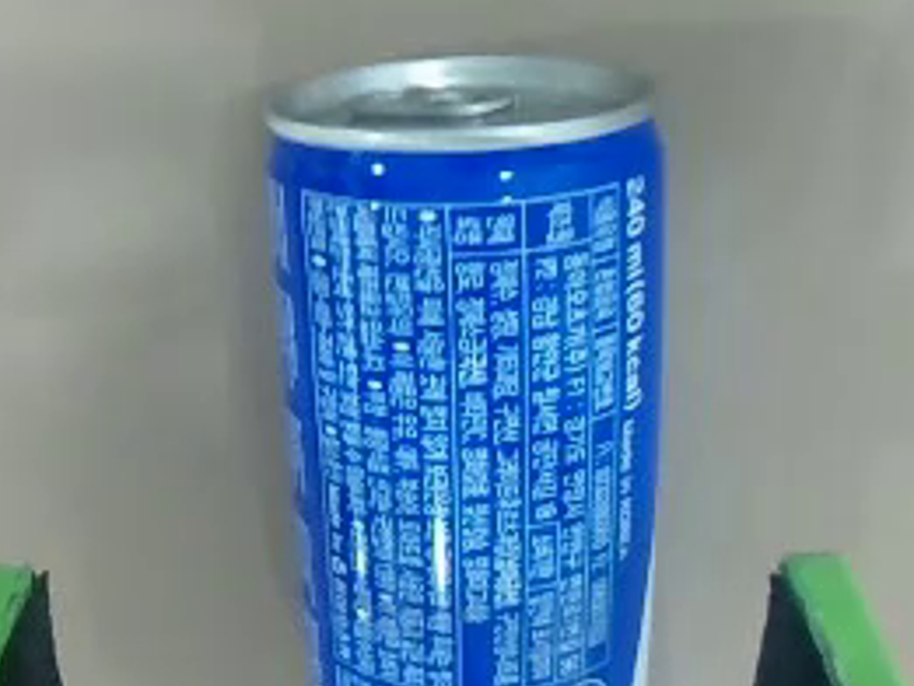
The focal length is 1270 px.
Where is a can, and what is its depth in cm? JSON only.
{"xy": [464, 197], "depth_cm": 14.5}
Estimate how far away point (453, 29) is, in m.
0.183
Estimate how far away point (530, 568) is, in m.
0.156
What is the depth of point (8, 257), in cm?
20.5
